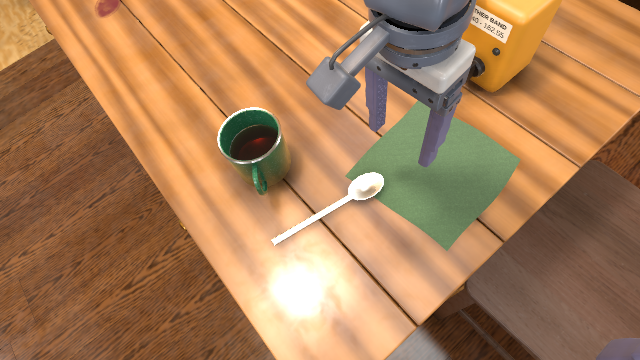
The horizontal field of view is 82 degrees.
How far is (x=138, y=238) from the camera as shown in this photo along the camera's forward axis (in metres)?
1.380

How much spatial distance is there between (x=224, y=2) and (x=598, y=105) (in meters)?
0.657

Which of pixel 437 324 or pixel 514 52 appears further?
pixel 437 324

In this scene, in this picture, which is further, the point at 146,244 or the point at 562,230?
the point at 146,244

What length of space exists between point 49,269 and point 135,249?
332mm

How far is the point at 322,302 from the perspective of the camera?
452 mm

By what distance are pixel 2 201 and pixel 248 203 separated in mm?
1580

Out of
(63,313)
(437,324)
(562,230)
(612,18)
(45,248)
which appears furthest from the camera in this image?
(45,248)

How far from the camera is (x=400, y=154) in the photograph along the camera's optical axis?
0.526 metres

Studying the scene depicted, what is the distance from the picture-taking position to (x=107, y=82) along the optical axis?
66.6 cm

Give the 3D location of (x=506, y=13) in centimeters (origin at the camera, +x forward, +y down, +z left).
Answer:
(44.0, -19.8, -22.2)

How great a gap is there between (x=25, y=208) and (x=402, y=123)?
64.57 inches

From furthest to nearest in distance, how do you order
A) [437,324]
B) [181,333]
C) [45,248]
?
[45,248] > [181,333] > [437,324]

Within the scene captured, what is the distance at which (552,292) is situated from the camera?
2.329 ft

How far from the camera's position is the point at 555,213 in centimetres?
77.4

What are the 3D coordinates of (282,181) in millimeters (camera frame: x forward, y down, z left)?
(532, 2, 54)

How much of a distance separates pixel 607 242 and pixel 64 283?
5.349 feet

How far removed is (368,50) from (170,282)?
1264 millimetres

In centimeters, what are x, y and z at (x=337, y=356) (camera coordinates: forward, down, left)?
(42.4, 20.2, -2.0)

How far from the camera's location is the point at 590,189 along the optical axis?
78.7cm

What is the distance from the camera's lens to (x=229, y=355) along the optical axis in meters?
1.161

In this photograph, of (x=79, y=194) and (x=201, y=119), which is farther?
(x=79, y=194)

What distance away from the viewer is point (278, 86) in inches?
24.04
